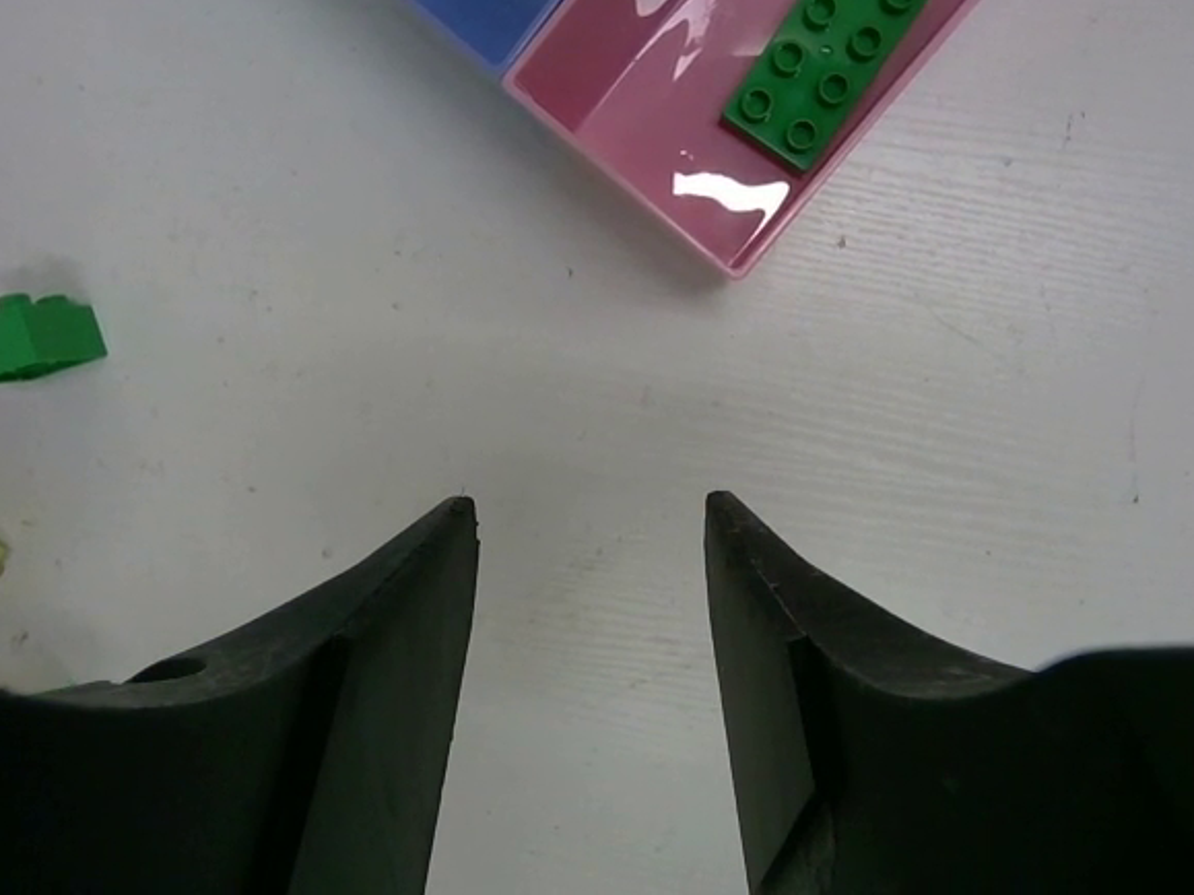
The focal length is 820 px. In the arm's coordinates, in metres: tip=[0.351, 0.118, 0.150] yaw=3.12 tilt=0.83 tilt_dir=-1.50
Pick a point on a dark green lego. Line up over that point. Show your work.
Dark green lego: at (858, 7)
Going straight down, the gripper lands at: (641, 444)
Error right in the image: about 0.068 m
Error up in the image: about 0.131 m
Image right, in the arm's axes = (cos(yaw), sin(yaw)) = (cos(3.12), sin(3.12)) = (-1.000, 0.022)
Image up, in the arm's axes = (-sin(yaw), cos(yaw)) = (-0.022, -1.000)
Move = error right * image right + error up * image up = 0.068 * (-1.000, 0.022) + 0.131 * (-0.022, -1.000) = (-0.071, -0.130) m
Goal = tip + move = (0.351, 0.118) + (-0.071, -0.130) = (0.280, -0.012) m
Distance to move = sqrt((-0.071)^2 + (-0.130)^2) = 0.148 m
Lined up to begin with (within 0.02 m)? 0.148 >= 0.02, so no
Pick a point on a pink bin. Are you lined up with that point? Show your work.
Pink bin: at (629, 71)
Going straight down, the gripper lands at: (641, 444)
Error right in the image: about -0.001 m
Error up in the image: about 0.119 m
Image right, in the arm's axes = (cos(yaw), sin(yaw)) = (cos(3.12), sin(3.12)) = (-1.000, 0.022)
Image up, in the arm's axes = (-sin(yaw), cos(yaw)) = (-0.022, -1.000)
Move = error right * image right + error up * image up = -0.001 * (-1.000, 0.022) + 0.119 * (-0.022, -1.000) = (-0.002, -0.119) m
Goal = tip + move = (0.351, 0.118) + (-0.002, -0.119) = (0.349, -0.001) m
Distance to move = sqrt((-0.002)^2 + (-0.119)^2) = 0.119 m
Lined up (within 0.02 m)? 0.119 >= 0.02, so no
